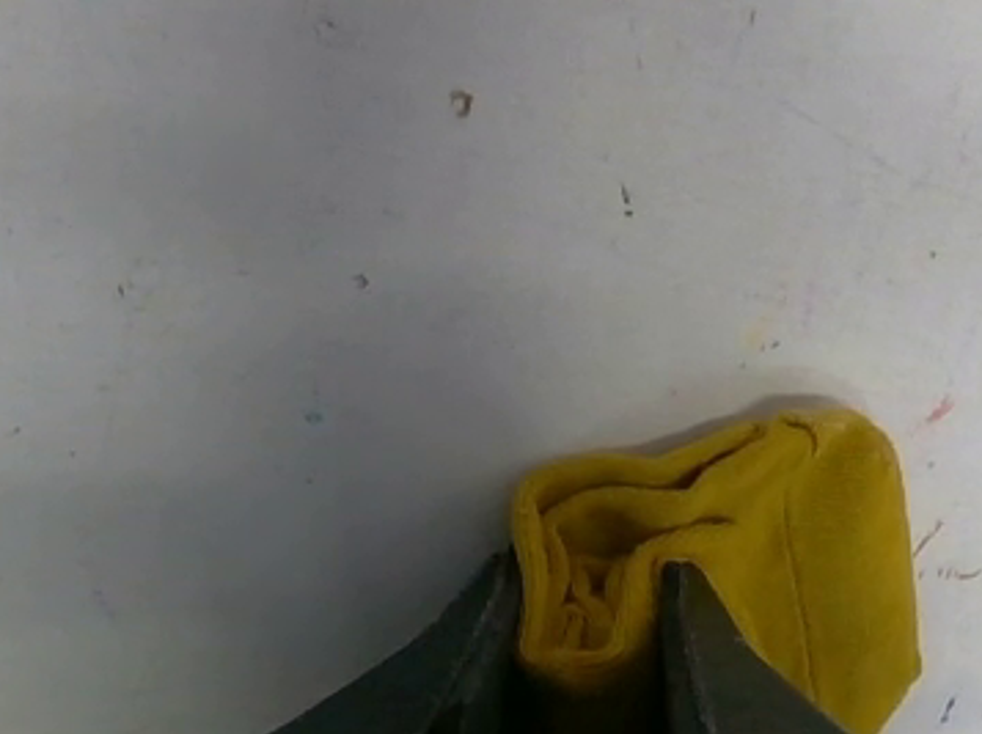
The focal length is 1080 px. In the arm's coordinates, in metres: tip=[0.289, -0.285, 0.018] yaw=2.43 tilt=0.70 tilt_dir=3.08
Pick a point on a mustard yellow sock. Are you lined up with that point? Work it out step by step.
Mustard yellow sock: pixel (785, 504)
Going straight down, the gripper lands at: (564, 550)
Offset right in the picture ≈ 0.035 m
Offset up in the picture ≈ 0.001 m
Picture right, in the arm's axes = (cos(yaw), sin(yaw)) = (cos(2.43), sin(2.43)) = (-0.757, 0.653)
Picture up, in the arm's axes = (-sin(yaw), cos(yaw)) = (-0.653, -0.757)
Move = offset right · picture right + offset up · picture up = 0.035 · (-0.757, 0.653) + 0.001 · (-0.653, -0.757) = (-0.027, 0.022) m
New position = tip + move = (0.289, -0.285) + (-0.027, 0.022) = (0.262, -0.263) m
Distance to move = √((-0.027)² + 0.022²) = 0.035 m
Lined up (within 0.02 m)? 0.035 ≥ 0.02, so no
